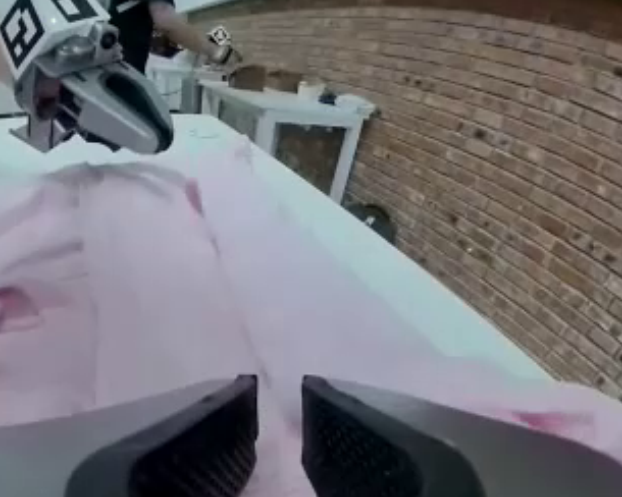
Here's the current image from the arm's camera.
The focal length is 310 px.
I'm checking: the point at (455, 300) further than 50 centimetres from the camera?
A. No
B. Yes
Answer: A
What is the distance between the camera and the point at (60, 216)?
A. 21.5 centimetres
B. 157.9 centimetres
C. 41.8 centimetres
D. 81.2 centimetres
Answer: A
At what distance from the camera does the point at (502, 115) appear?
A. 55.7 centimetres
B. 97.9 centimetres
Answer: B
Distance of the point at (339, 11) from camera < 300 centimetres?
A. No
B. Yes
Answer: B
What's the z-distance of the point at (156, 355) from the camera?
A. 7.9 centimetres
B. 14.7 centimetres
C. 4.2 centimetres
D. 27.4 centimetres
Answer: B
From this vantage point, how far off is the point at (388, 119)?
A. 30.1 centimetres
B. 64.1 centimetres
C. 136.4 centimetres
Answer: C
